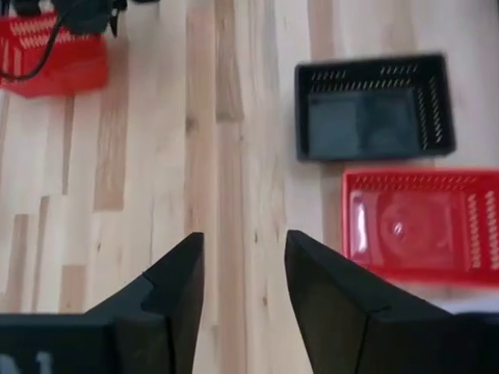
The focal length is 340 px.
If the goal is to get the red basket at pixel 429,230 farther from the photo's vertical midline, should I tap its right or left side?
Left
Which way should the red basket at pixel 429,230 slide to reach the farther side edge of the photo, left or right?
Left
